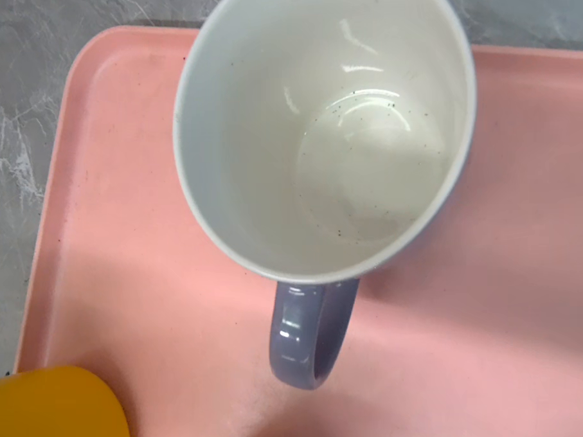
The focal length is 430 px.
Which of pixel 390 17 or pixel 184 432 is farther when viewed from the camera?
pixel 184 432

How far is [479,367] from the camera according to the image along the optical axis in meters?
0.174

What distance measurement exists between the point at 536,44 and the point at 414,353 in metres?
0.136

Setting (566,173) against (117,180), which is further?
(117,180)

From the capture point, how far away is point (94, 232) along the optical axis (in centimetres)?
25.4

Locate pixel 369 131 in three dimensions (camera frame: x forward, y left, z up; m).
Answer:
(0.178, -0.033, 0.034)

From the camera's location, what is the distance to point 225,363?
0.217 metres

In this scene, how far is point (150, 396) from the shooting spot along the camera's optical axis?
232 mm

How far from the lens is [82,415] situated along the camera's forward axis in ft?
0.689

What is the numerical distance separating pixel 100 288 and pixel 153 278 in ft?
0.115

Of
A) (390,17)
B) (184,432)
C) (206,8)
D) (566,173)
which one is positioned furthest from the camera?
(206,8)

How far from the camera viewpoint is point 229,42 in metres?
0.136

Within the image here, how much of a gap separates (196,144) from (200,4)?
0.142 m

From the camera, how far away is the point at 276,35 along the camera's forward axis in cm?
14.0

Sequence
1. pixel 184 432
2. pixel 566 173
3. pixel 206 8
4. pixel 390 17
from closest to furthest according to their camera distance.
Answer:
1. pixel 390 17
2. pixel 566 173
3. pixel 184 432
4. pixel 206 8

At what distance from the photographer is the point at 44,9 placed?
28.7 centimetres

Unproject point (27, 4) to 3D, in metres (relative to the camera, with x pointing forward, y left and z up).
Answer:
(0.293, 0.166, 0.127)

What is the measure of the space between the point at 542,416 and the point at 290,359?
0.111 meters

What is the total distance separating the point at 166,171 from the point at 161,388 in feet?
0.349

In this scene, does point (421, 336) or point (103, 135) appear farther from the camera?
point (103, 135)

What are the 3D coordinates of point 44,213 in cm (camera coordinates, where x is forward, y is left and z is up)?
(25.4, 13.6, 0.2)

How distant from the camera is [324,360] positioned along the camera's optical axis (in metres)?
0.141

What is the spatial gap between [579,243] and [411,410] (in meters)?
0.095
